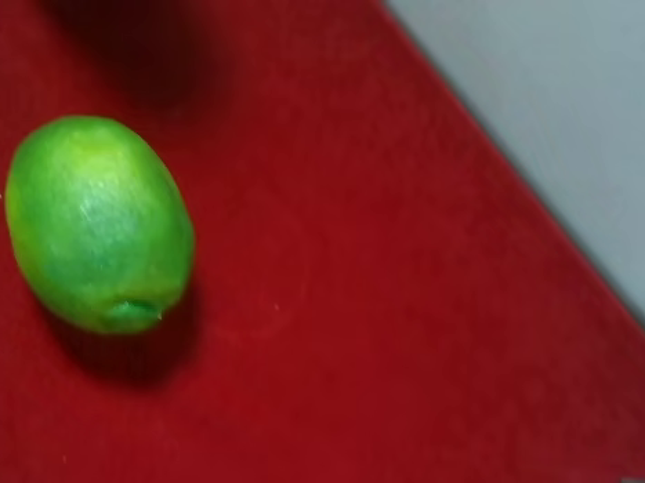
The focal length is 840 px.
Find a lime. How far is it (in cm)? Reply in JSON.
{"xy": [97, 217], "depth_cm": 27.9}
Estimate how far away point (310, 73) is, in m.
0.379
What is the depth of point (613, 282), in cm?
41.1
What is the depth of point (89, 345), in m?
0.332
